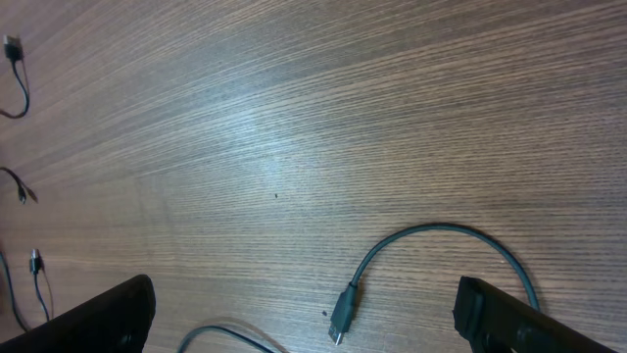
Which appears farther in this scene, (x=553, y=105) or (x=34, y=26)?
(x=34, y=26)

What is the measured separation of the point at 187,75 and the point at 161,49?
0.042m

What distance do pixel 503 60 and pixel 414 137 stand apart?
0.062 m

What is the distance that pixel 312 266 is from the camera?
24.2 cm

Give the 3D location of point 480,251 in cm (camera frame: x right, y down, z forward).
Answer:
(10.2, 4.5, 18.9)

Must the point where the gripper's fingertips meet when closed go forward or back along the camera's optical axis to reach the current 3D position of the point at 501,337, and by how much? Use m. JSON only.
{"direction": "back", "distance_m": 0.018}

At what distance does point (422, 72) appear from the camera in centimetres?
19.3

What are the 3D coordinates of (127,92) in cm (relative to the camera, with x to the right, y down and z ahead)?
(-18.3, -8.3, 31.6)

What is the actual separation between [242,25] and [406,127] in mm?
151

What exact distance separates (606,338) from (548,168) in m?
0.094

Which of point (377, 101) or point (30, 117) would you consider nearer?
point (377, 101)

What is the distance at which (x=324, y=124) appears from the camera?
0.225 metres

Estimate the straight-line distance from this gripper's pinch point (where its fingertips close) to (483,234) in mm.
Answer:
138

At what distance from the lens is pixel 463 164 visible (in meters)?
0.188

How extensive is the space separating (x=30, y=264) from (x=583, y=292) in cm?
59.8

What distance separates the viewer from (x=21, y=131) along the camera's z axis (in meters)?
0.423

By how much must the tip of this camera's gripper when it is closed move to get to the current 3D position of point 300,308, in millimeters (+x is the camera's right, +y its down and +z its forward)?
(-8, 70, 155)

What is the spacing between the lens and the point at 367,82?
8.20 inches

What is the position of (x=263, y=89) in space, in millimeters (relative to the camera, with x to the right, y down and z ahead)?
(-36, -66, 245)

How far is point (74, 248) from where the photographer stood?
392 mm

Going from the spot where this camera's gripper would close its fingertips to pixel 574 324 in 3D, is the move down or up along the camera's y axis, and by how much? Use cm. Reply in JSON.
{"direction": "down", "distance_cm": 4.6}

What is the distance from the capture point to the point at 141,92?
30.7 centimetres

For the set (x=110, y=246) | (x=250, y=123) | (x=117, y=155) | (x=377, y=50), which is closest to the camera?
(x=377, y=50)

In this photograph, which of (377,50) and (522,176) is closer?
(522,176)

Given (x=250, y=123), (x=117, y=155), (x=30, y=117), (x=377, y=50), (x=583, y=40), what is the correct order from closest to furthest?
1. (x=583, y=40)
2. (x=377, y=50)
3. (x=250, y=123)
4. (x=117, y=155)
5. (x=30, y=117)

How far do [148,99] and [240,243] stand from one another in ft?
0.545

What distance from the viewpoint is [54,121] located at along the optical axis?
0.383m
